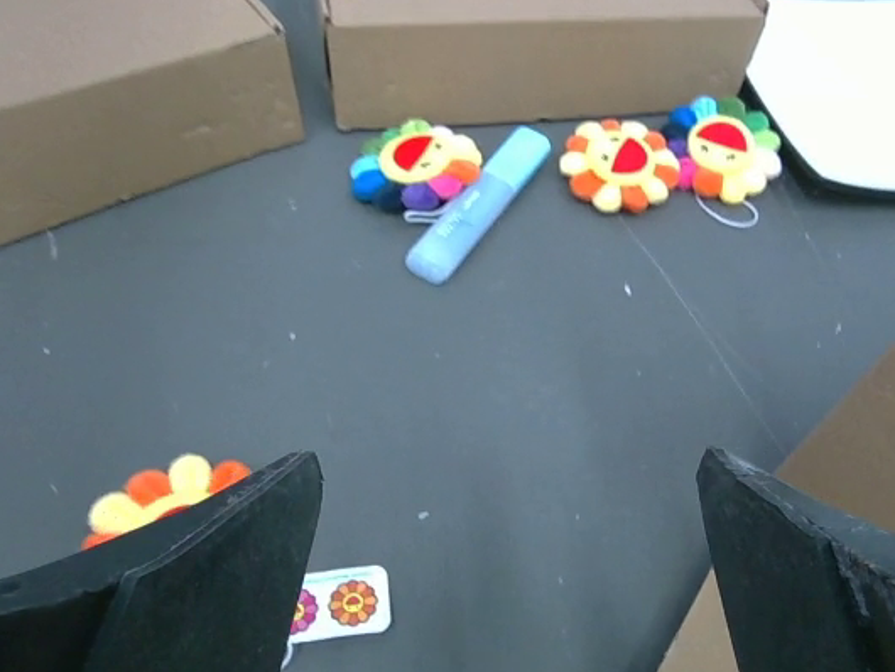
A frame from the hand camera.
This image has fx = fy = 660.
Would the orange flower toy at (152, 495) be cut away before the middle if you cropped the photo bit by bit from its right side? no
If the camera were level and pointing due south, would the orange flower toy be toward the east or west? east
